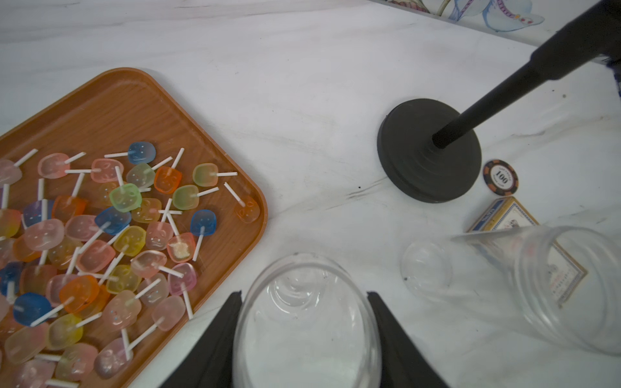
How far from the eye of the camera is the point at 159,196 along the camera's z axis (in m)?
0.20

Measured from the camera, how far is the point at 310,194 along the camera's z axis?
0.22 m

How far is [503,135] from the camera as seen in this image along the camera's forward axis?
263 mm

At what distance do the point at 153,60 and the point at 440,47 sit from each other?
1.171ft

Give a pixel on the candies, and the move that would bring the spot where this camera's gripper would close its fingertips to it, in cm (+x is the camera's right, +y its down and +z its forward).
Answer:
[96,259], offset (-17.0, 0.5, 8.2)

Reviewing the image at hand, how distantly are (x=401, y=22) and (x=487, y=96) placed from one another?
7.66 inches

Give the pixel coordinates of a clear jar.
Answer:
[305, 323]

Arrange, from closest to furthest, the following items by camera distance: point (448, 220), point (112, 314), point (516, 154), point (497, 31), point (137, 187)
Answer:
point (112, 314), point (137, 187), point (448, 220), point (516, 154), point (497, 31)

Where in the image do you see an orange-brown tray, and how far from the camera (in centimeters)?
(117,100), 21.7 centimeters

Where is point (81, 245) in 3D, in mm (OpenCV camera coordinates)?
(-184, 47, 180)

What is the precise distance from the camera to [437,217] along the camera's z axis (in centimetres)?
22.5

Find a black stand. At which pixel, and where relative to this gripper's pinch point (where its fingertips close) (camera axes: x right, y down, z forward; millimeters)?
(429, 151), offset (129, -84, 129)

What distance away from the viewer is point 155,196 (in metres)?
0.20

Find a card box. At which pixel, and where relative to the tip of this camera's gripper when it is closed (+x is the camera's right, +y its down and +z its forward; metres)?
(503, 218), offset (0.196, -0.021, 0.118)

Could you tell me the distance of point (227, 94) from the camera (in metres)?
0.24

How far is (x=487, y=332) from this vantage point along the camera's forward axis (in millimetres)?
200

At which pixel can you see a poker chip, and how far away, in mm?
[500,176], 244 mm

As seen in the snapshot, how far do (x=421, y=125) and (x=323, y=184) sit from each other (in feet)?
0.40

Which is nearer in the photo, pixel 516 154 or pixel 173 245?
pixel 173 245

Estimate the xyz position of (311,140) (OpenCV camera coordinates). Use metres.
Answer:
(0.009, -0.046, 0.233)

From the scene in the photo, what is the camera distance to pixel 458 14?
326 mm

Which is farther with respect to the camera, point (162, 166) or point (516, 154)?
point (516, 154)

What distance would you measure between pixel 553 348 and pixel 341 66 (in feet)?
1.11
